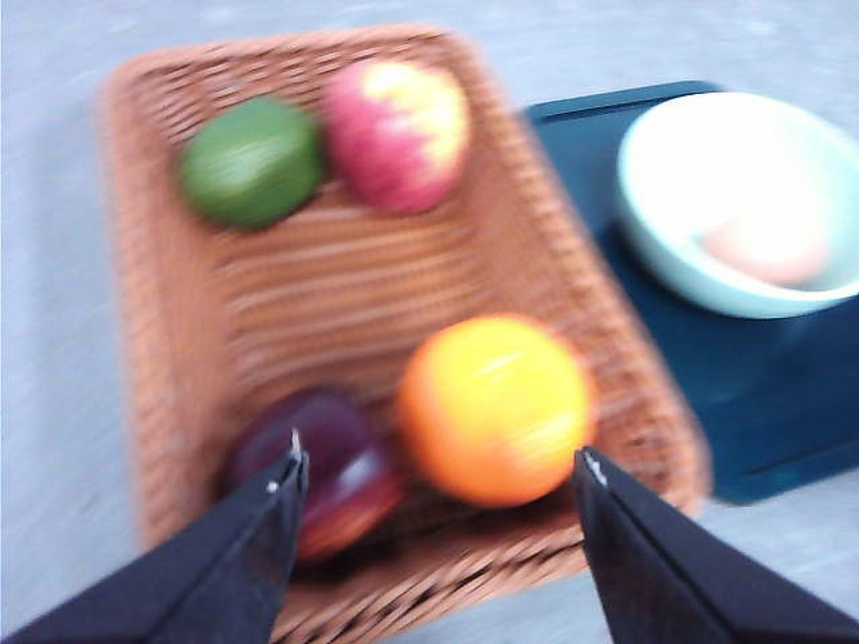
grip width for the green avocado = 0.075 metres
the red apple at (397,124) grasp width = 0.071 metres
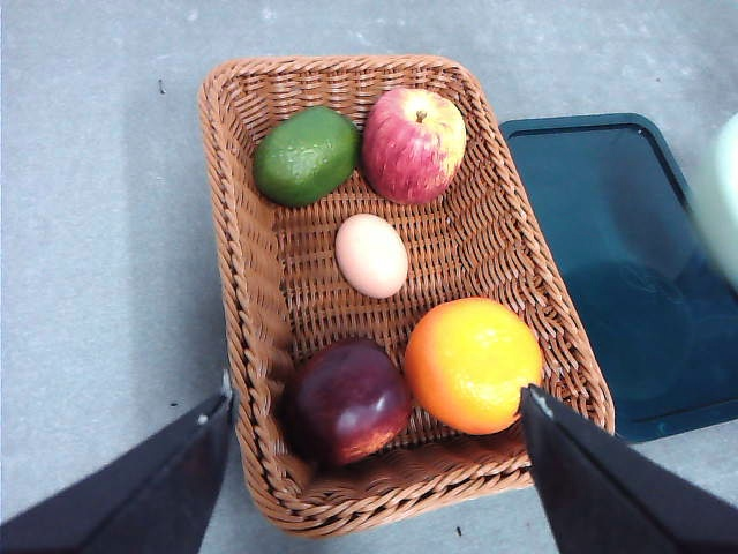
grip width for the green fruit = 0.053 metres
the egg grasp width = 0.043 metres
